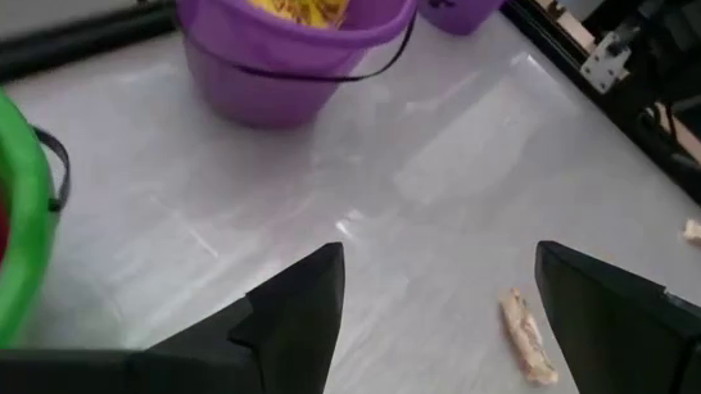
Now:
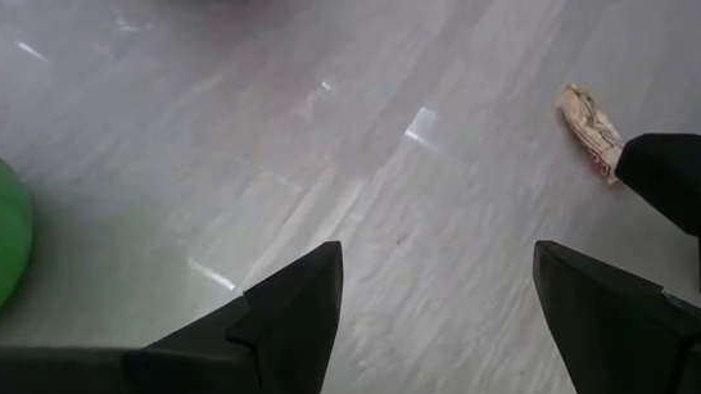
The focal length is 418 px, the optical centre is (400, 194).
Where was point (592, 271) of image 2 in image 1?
on the gripper
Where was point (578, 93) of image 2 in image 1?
[517, 296]
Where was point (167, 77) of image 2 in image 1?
[188, 204]
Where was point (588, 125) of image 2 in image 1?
[520, 326]
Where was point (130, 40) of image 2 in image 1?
[164, 161]
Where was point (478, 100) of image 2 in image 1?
[440, 283]
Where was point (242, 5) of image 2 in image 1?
[268, 153]
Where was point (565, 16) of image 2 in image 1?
[516, 223]
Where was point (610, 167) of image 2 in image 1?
[531, 367]
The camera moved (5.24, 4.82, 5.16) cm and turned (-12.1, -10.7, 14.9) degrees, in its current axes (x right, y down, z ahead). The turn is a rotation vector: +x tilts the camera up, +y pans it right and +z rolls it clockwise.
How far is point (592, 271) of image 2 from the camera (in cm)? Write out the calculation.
Match in image 1: it moves with the camera, so can't triangulate
Depth ≈ 8.4 cm
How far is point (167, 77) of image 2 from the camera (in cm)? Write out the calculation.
Match in image 1: (188, 204)
Lens distortion: small
Without the rotation = (188, 204) rotated by (12.1, 10.7, -14.9) degrees = (275, 159)
Shift in x = 275 - 167 = 108 px
Pixels from centre = 275 - 400 = -125 px
Depth = (focal length · move right - pixels from centre · move ahead) / shift = (418 · 5.24 - (-125) · 5.16) / 108 = (2190.32 - (-645)) / 108 = 2835.32 / 108 = 26.3 cm
